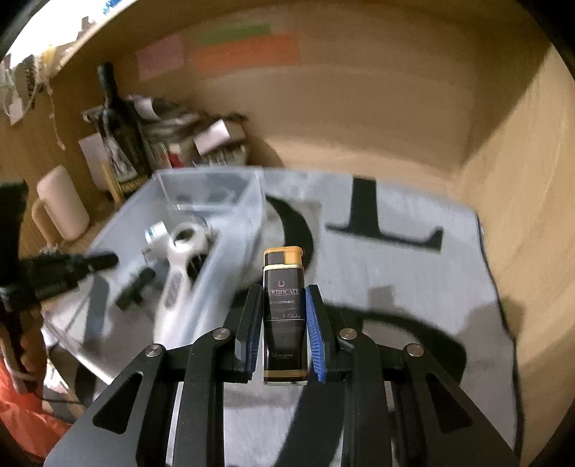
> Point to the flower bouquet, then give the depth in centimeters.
The camera can't see the flower bouquet from here.
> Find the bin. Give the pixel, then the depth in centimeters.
[215, 180], 27 cm
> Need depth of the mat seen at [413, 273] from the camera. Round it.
roughly 22 cm
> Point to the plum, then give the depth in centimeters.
I can't see the plum here.
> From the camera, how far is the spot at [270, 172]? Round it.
roughly 39 cm
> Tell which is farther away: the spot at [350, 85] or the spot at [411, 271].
the spot at [350, 85]
